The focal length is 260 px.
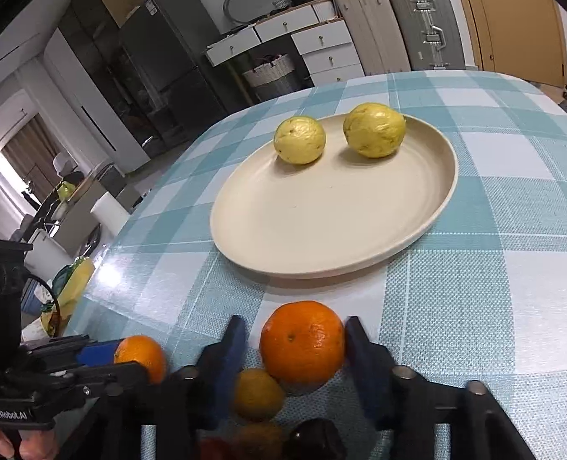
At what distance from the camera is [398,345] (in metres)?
0.106

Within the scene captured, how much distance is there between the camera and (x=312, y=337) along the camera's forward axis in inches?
3.90

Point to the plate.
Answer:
(440, 203)

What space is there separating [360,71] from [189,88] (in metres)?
1.258

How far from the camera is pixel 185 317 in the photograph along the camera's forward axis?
18.1 cm

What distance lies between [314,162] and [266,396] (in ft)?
0.670

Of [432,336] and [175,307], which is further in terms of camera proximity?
[175,307]

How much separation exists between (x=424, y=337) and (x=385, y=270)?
4.6 cm

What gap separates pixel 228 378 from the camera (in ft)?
0.268

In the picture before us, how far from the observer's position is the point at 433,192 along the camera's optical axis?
15.3 cm

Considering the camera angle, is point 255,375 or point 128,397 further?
point 255,375

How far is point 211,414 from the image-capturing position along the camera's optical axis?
61 mm

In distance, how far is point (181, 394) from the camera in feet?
0.204

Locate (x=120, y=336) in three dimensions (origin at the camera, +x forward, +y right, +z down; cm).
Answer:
(20.1, -16.4, 9.9)

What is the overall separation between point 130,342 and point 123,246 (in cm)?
25.9

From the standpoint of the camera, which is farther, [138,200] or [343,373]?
[138,200]

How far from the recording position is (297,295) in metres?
0.152

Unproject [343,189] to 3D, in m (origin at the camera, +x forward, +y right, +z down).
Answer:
(0.197, 0.046, -0.032)
